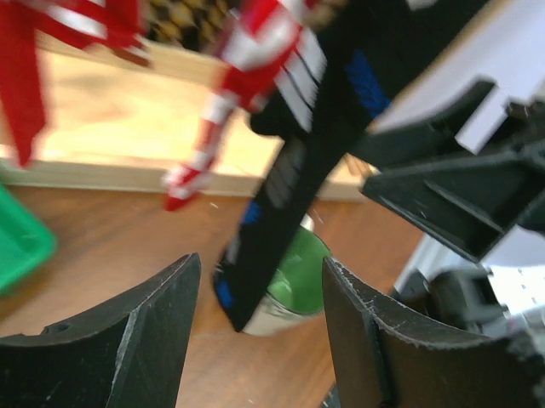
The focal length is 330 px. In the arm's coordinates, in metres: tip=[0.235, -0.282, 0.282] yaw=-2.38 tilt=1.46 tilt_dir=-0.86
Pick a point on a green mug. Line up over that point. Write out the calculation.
Green mug: at (278, 314)
Going straight down, the gripper lands at: (155, 361)
Error right in the picture ≈ 0.101 m
Error up in the picture ≈ 0.039 m
Picture right, in the arm's axes = (cos(yaw), sin(yaw)) = (cos(-2.38), sin(-2.38)) = (-0.724, -0.690)
Picture up, in the arm's axes = (-sin(yaw), cos(yaw)) = (0.690, -0.724)
Move = error right * picture right + error up * picture up = 0.101 * (-0.724, -0.690) + 0.039 * (0.690, -0.724) = (-0.046, -0.098) m
New position = tip + move = (0.235, -0.282) + (-0.046, -0.098) = (0.189, -0.380) m
Distance to move = sqrt((-0.046)^2 + (-0.098)^2) = 0.108 m
Already lined up (within 0.02 m)? 0.108 >= 0.02, so no
